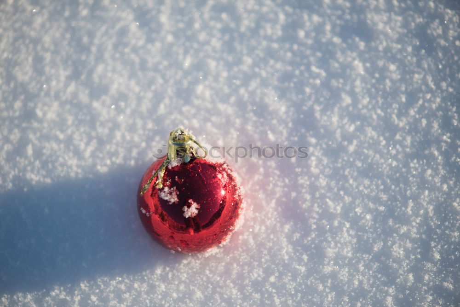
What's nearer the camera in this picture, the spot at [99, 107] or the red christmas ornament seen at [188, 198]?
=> the red christmas ornament seen at [188, 198]
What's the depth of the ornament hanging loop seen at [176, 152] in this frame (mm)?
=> 272 mm
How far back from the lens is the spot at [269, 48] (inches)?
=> 13.6 in
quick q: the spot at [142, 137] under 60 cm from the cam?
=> yes
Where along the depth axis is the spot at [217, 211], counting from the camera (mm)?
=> 283 mm
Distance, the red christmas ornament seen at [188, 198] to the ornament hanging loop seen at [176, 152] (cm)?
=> 2.7 cm
